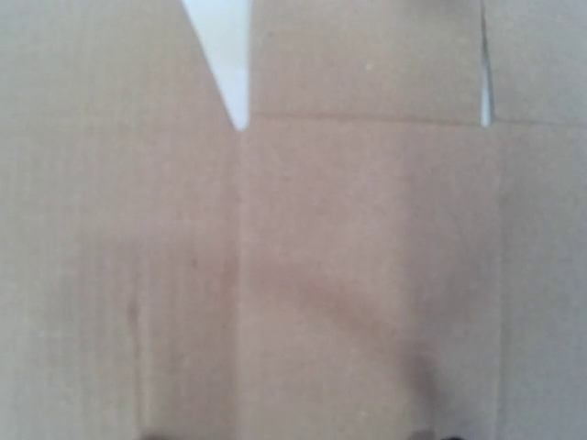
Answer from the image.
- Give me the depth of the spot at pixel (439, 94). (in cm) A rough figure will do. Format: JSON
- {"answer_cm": 11}
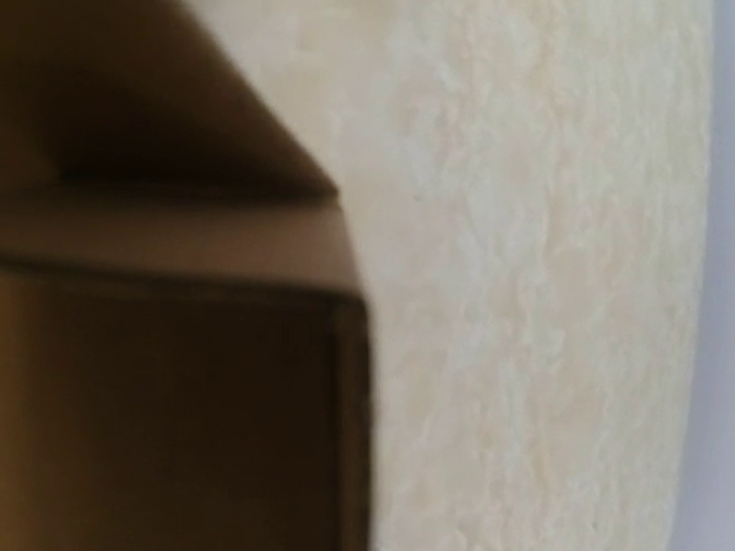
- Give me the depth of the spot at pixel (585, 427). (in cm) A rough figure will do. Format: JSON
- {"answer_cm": 38}
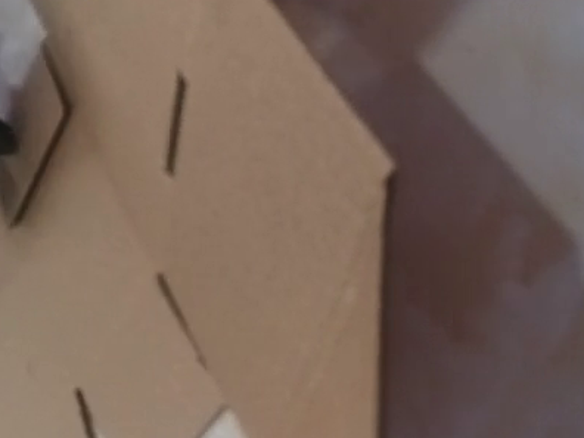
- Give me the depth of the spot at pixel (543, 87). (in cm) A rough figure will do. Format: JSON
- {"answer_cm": 13}
